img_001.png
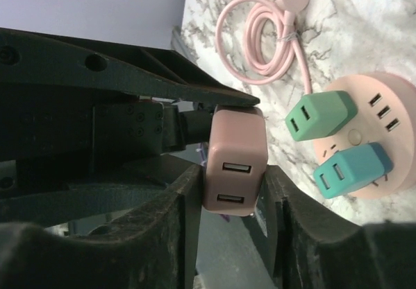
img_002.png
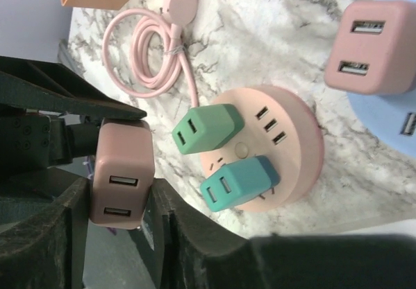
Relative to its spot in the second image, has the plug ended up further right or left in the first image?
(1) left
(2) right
2
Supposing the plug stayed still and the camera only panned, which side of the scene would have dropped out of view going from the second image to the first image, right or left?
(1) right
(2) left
1
